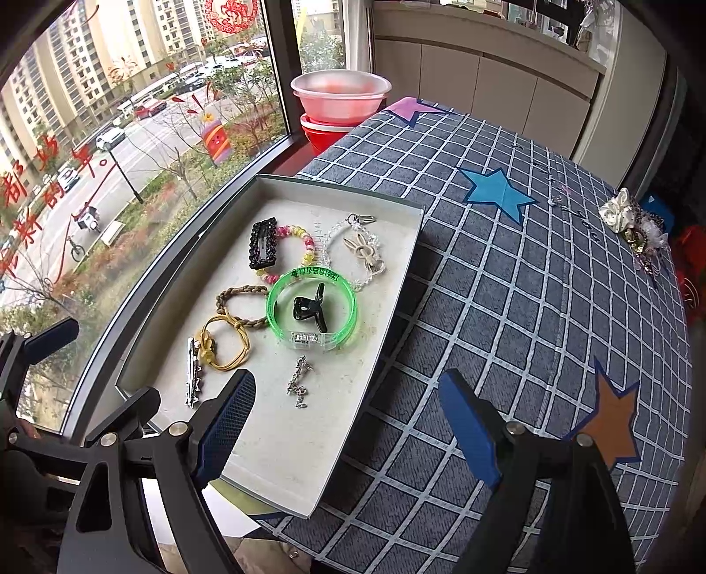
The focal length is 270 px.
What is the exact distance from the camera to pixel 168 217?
0.780 meters

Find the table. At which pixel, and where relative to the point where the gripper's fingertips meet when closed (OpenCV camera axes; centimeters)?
[530, 287], offset (19.4, -5.1, 11.1)

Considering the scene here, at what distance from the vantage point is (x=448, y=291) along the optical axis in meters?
0.244

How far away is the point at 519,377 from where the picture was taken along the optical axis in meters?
0.198

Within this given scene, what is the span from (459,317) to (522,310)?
0.073 metres

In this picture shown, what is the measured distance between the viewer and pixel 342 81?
0.919m

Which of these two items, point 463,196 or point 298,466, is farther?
point 463,196

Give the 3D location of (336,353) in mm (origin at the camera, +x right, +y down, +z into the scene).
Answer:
(-8, 42, 219)

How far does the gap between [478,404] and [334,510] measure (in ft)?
0.511

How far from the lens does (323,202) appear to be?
299 mm

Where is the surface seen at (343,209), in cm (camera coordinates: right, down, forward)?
(-0.3, -10.5, 29.7)

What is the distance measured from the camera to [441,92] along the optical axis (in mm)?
1013

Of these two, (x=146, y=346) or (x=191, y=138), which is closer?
(x=146, y=346)

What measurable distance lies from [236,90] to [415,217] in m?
0.971

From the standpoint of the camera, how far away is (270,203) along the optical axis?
31.4 cm

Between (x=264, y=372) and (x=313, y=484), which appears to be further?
(x=264, y=372)

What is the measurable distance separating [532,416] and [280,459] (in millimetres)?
213

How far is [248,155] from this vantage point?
98.1cm
